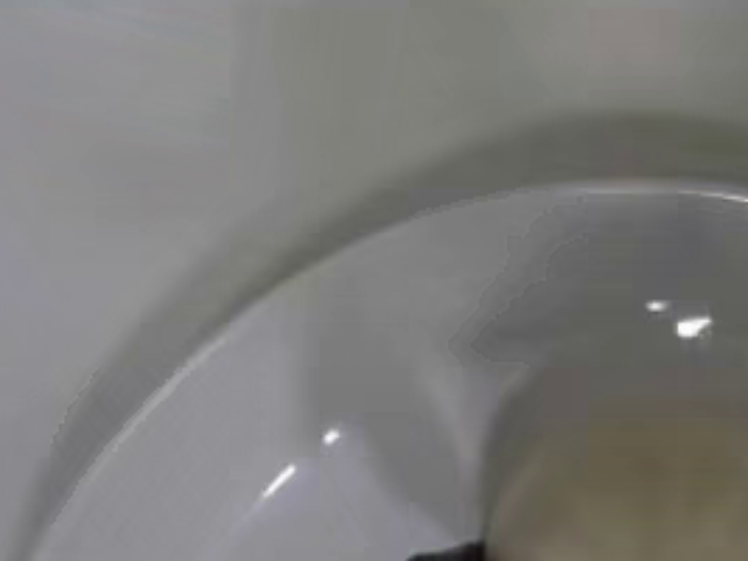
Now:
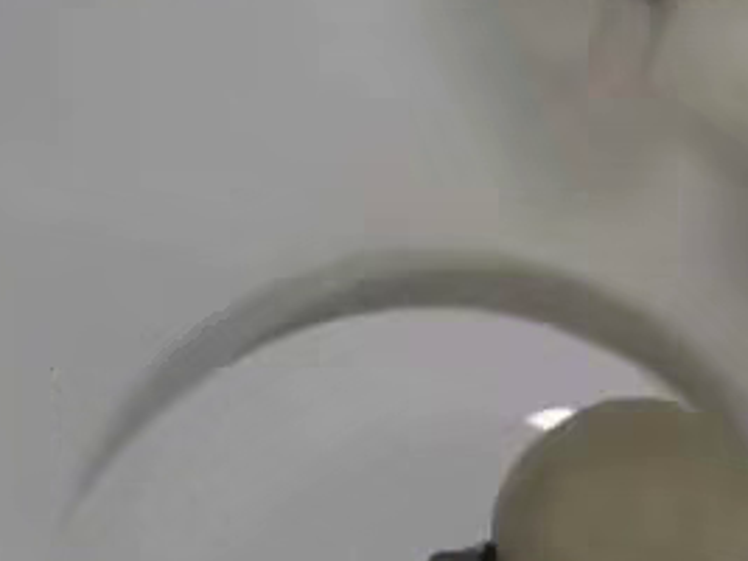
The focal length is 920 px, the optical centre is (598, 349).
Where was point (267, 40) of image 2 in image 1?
out of view
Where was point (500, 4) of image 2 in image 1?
out of view
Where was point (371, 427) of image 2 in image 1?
[392, 459]
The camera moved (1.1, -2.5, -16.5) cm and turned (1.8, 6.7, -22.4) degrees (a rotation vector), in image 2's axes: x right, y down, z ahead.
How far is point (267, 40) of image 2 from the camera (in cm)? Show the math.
In image 1: out of view, so can't triangulate
Estimated depth: about 38.1 cm
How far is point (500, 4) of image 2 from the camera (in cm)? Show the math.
In image 1: out of view, so can't triangulate
Estimated depth: about 40.0 cm
